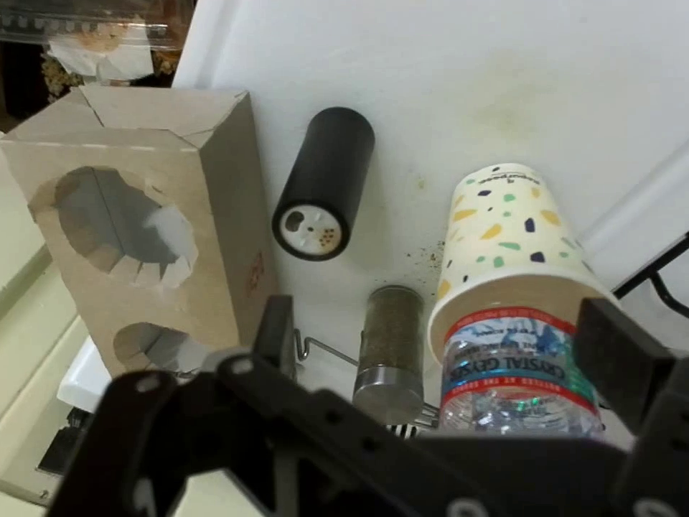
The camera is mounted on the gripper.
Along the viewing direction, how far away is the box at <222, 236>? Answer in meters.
Approximately 0.284 meters.
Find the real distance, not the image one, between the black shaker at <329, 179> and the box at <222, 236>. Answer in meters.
Approximately 0.073 meters.
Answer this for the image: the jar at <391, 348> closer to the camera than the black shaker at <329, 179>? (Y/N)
N.
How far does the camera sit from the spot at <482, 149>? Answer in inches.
Approximately 12.1 inches.
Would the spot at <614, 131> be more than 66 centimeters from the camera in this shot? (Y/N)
N.
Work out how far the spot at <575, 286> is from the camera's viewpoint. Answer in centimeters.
Approximately 22.2 centimeters.
